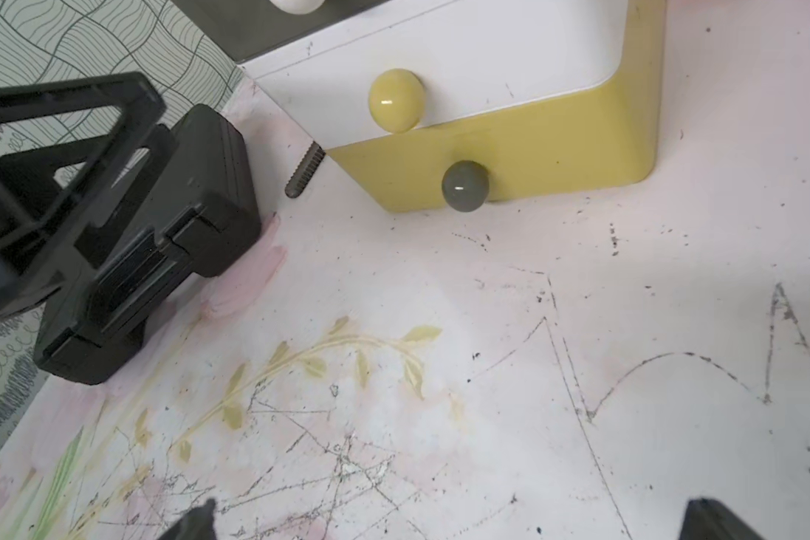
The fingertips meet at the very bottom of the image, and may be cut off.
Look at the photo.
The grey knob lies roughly 0.21 m from the fingertips.
